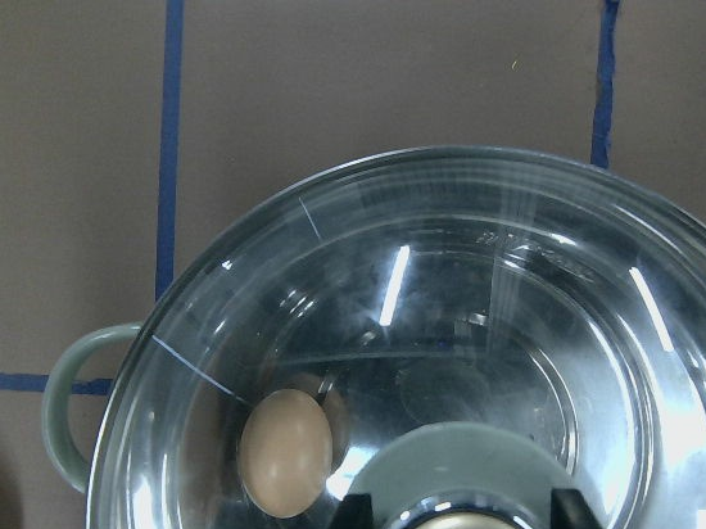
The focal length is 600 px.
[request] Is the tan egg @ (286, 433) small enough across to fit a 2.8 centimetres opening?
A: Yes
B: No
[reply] B
